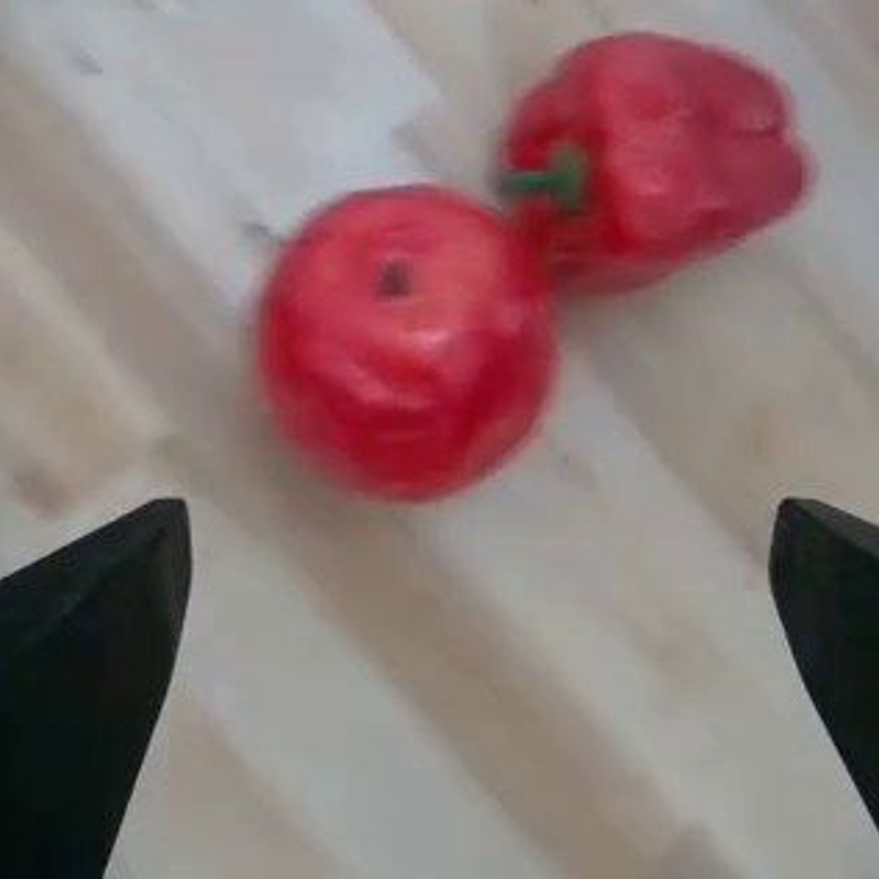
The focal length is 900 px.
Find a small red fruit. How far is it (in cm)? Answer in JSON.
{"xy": [406, 314], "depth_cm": 19.9}
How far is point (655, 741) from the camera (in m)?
0.27
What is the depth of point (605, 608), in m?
0.27
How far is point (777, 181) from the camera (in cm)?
24.3
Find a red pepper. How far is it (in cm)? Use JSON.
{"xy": [653, 159], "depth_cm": 22.5}
